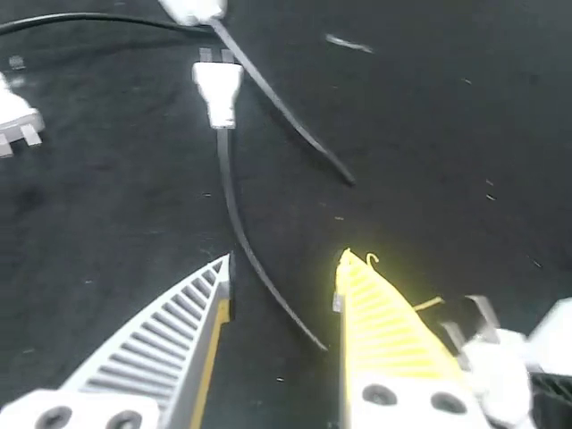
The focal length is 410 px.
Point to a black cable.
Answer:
(234, 223)

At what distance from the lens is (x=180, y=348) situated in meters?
0.09

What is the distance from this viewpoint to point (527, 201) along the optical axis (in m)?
0.24

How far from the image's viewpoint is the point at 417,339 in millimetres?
88

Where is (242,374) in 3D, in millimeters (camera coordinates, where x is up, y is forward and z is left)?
(-71, 173, 14)

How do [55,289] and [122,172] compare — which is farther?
[122,172]

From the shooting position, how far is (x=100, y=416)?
0.07 m

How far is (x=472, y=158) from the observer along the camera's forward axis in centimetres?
24.5

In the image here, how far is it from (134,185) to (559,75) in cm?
29.9

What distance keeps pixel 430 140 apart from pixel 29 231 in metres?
0.22

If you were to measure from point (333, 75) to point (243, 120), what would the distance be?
0.226 feet

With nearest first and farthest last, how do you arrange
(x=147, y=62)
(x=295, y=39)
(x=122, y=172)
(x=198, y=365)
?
(x=198, y=365), (x=122, y=172), (x=147, y=62), (x=295, y=39)

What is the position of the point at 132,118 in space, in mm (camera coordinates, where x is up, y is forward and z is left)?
(47, 213, 74)

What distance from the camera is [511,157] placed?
0.822ft

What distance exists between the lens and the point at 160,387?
78 millimetres

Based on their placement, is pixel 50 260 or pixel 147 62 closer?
pixel 50 260

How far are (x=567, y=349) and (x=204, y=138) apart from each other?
0.669ft

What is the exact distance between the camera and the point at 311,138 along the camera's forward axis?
0.22 m
